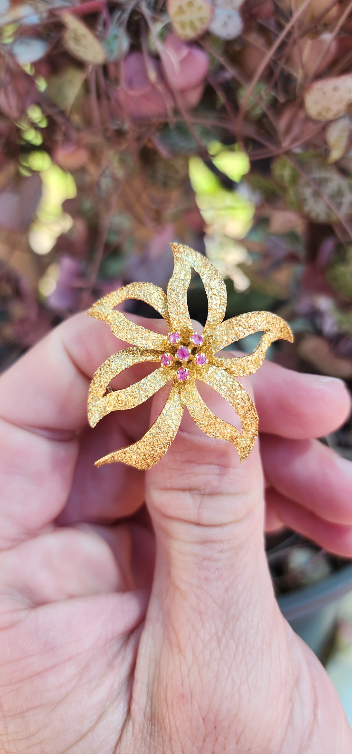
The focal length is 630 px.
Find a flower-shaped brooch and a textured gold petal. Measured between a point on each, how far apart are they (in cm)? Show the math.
Flower-shaped brooch: pixel (182, 361), depth ≈ 11.9 cm
Textured gold petal: pixel (233, 400), depth ≈ 11.7 cm
Gap across the image ≈ 1.2 cm
Depth gap = 11.9 − 11.7 = 0.2 cm
Total distance = √(gap across the image² + depth gap²) = √(1.2² + 0.2²) = 1.2 cm
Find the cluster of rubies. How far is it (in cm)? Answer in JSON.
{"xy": [184, 353], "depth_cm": 11.8}
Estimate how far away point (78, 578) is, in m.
0.15
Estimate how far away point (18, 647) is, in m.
0.13
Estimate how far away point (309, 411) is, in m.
0.16
